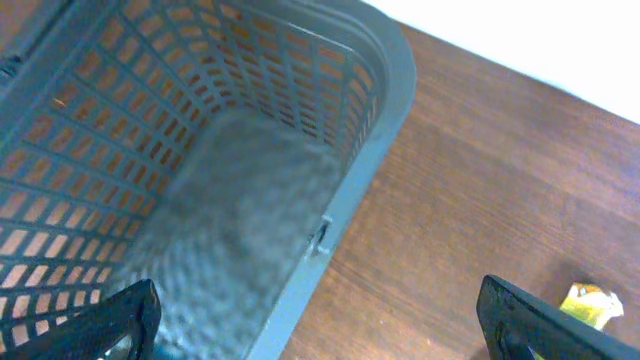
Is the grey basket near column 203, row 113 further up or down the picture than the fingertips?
up

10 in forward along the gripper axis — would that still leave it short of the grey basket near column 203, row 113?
yes

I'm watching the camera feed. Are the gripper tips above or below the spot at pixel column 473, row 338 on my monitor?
above

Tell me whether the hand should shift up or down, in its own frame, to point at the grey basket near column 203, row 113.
down

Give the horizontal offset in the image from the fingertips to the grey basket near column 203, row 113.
left: 17.4 cm

